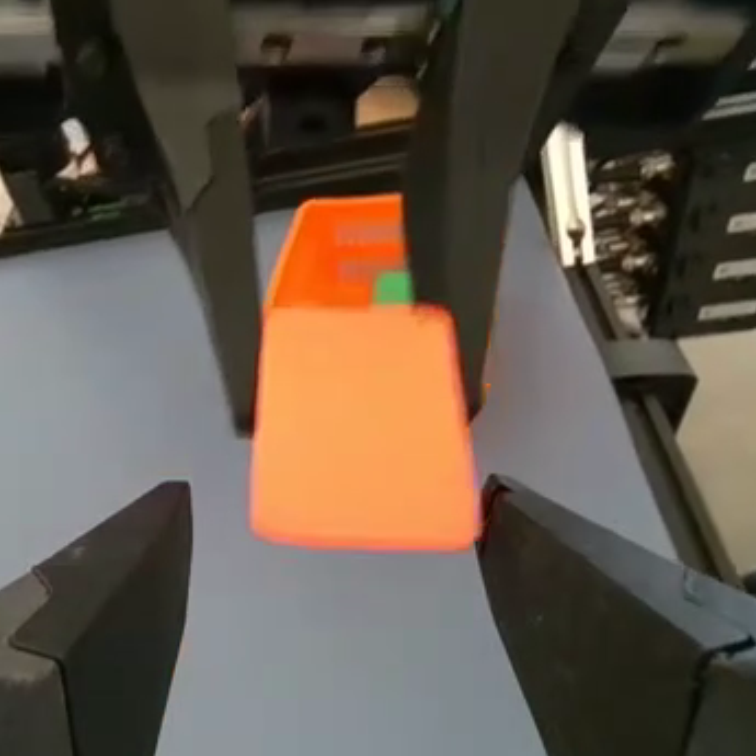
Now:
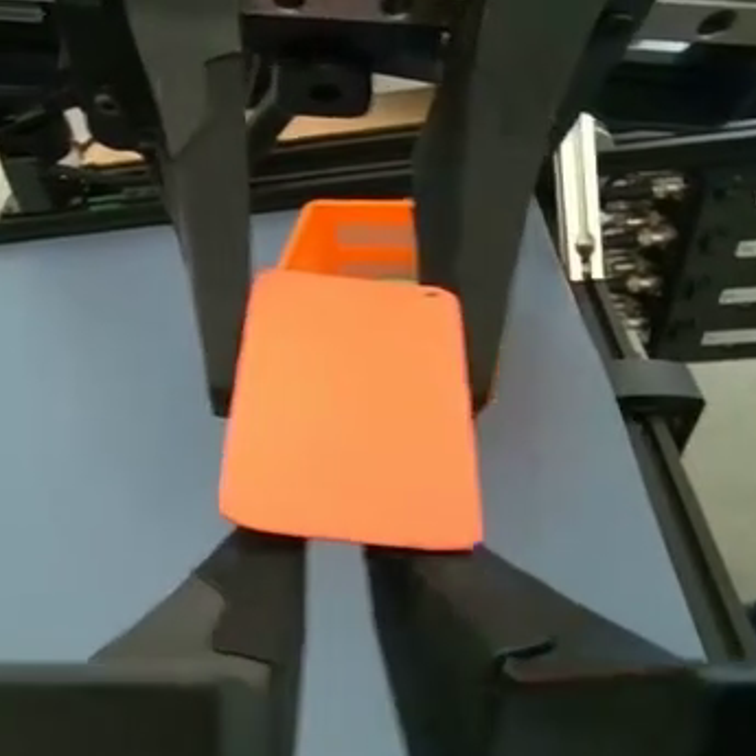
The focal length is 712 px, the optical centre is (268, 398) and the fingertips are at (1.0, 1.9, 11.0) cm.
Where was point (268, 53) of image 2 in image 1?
[253, 81]
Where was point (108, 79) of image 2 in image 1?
[115, 131]
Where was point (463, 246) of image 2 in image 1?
[450, 257]
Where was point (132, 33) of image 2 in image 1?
[139, 96]
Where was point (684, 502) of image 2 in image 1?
[679, 478]
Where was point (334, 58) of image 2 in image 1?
[319, 93]
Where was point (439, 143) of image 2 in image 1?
[423, 169]
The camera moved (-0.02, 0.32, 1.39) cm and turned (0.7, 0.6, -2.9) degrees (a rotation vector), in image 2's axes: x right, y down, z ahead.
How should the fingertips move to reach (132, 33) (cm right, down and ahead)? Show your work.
Match in image 1: (139, 96)
Lens distortion: small
With the camera's turn undone = (139, 96) rotated by (-0.7, -0.6, 2.9) degrees = (147, 99)
Disparity in y = 99 − 33 = 66 px
Pixels from centre = 99 − 398 = -299 px
Depth = (focal length × move down − pixels from centre × move ahead) ÷ disparity = (712 × 0.32 − (-299) × 1.39) ÷ 66 = (227.84 − (-415.61)) ÷ 66 = 643.45 ÷ 66 = 9.7 cm
Right of the camera = (x − centre x) × depth ÷ focal length = (132 − 268) × 9.7 ÷ 712 = -1.9 cm
Down from the camera = (y − centre y) × depth ÷ focal length = (33 − 398) × 9.7 ÷ 712 = -5.0 cm
Offset = (right, down, depth) − fingertips = (-1.9, -5.0, 9.7) − (1.0, 1.9, 11.0) = (-2.9, -6.9, -1.3) cm
Between the fingers? no
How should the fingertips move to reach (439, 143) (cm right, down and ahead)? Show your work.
Match in image 1: (423, 169)
Lens distortion: small
With the camera's turn undone = (423, 169) rotated by (-0.7, -0.6, 2.9) degrees = (426, 187)
Disparity in y = 187 − 143 = 44 px
Pixels from centre = 187 − 398 = -211 px
Depth = (focal length × move down − pixels from centre × move ahead) ÷ disparity = (712 × 0.32 − (-211) × 1.39) ÷ 44 = (227.84 − (-293.29)) ÷ 44 = 521.13 ÷ 44 = 11.8 cm
Right of the camera = (x − centre x) × depth ÷ focal length = (439 − 268) × 11.8 ÷ 712 = 2.8 cm
Down from the camera = (y − centre y) × depth ÷ focal length = (143 − 398) × 11.8 ÷ 712 = -4.2 cm
Offset = (right, down, depth) − fingertips = (2.8, -4.2, 11.8) − (1.0, 1.9, 11.0) = (1.8, -6.1, 0.8) cm
Between the fingers? no
